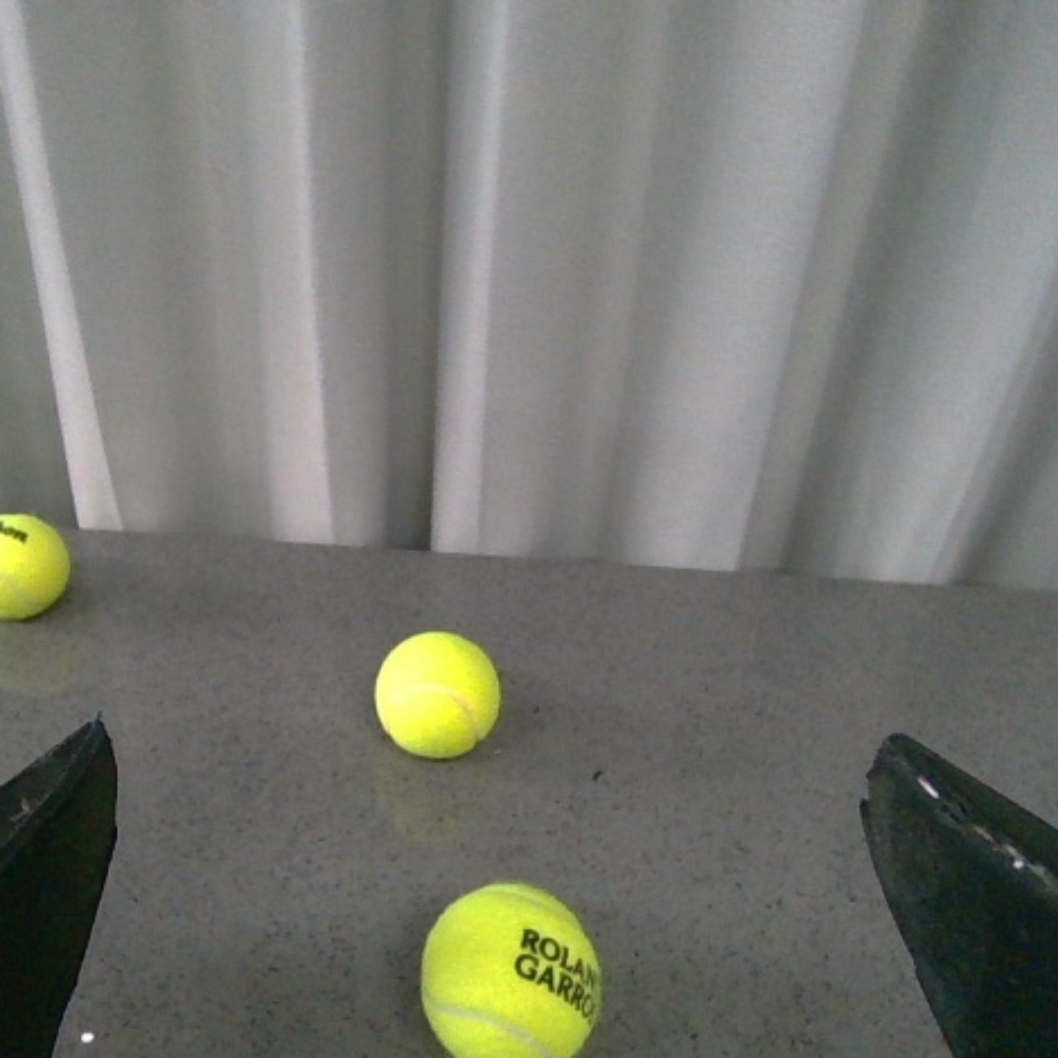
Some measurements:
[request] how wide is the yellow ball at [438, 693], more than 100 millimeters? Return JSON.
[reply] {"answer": false}
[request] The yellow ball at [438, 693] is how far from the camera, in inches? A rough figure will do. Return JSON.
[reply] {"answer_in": 18}
